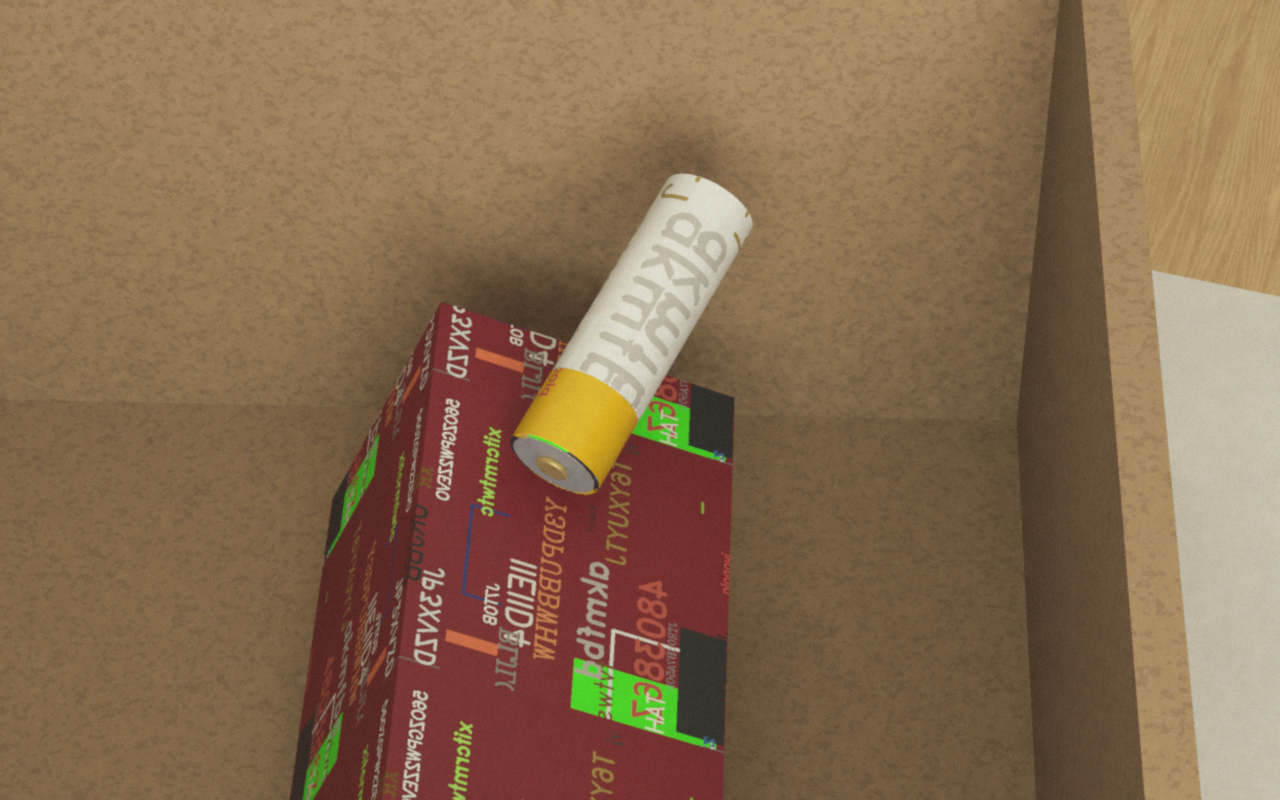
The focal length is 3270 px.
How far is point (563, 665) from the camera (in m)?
0.655
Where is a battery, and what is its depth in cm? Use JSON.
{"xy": [631, 334], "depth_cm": 67.7}
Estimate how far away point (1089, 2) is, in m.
0.659
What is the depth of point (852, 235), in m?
0.764
